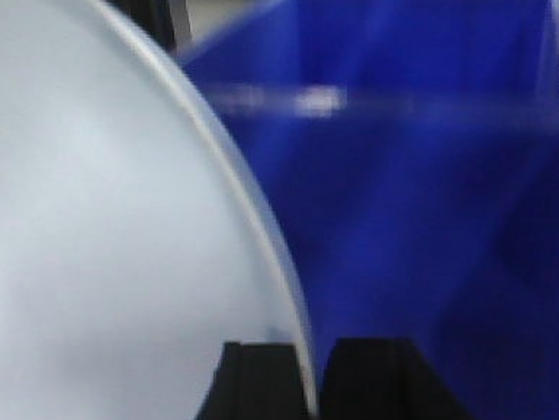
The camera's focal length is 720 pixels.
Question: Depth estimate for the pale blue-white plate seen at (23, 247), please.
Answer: It's roughly 15.2 centimetres from the lens.

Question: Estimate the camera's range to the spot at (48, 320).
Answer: Around 15.4 centimetres.

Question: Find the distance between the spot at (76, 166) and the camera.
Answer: About 14.3 centimetres.

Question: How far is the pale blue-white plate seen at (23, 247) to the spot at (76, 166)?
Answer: It's about 2.3 centimetres.

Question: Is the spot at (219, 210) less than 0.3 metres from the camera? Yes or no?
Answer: yes

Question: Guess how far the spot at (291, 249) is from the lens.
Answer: Depth: 52.9 centimetres.

